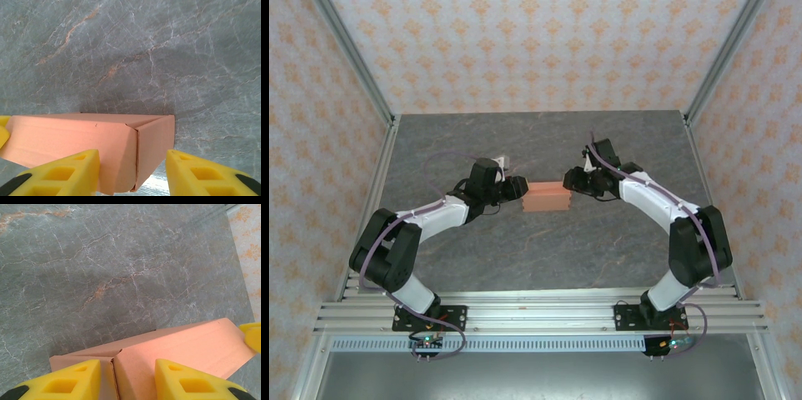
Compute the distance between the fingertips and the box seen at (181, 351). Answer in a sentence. The separation between the fingertips and the box seen at (181, 351) measures 1.7 inches.
